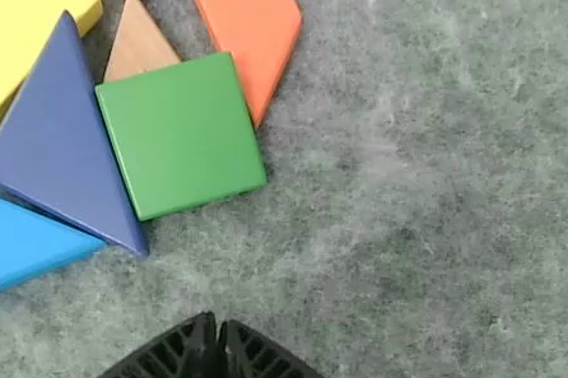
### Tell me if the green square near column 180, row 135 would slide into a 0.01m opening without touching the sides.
no

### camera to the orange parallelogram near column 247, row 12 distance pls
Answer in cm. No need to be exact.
roughly 16cm

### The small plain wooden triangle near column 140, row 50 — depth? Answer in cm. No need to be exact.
roughly 15cm

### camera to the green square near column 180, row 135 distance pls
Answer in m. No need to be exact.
roughly 0.15m

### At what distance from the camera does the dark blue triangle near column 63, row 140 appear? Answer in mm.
roughly 146mm

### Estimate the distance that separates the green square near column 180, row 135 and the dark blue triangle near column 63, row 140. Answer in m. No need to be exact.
roughly 0.03m

